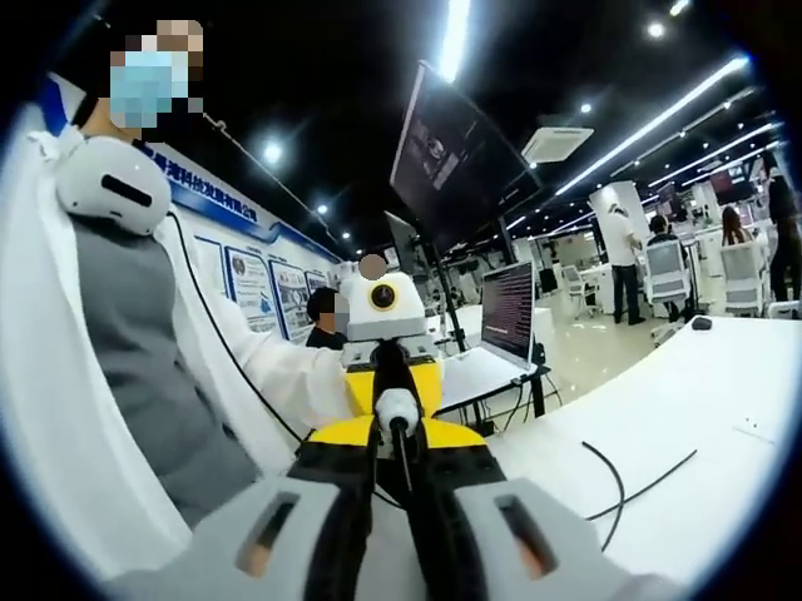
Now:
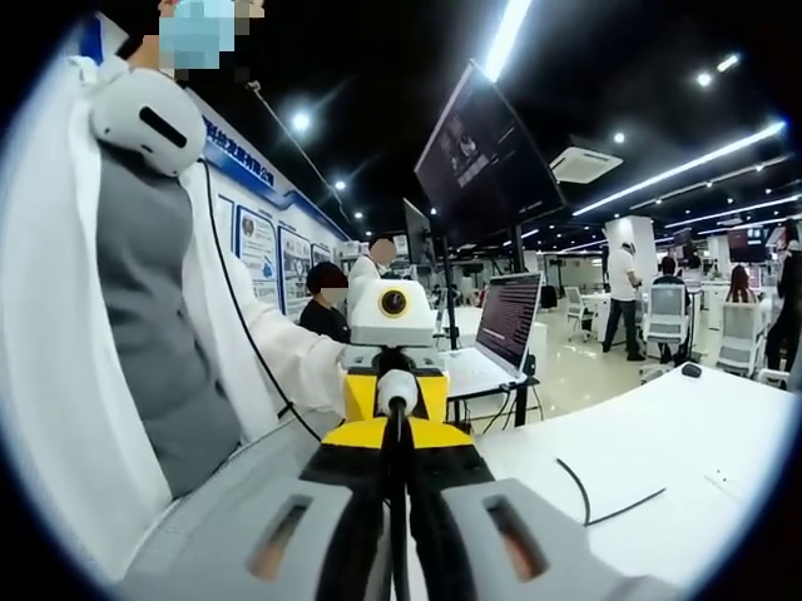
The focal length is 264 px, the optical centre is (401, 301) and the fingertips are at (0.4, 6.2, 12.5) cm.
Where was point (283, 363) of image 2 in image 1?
[290, 386]
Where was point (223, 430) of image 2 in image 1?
[238, 472]
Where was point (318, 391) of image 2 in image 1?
[328, 404]
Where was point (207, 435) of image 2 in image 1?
[222, 479]
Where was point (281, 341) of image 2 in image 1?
[284, 363]
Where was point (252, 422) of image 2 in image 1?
[266, 460]
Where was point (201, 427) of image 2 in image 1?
[215, 473]
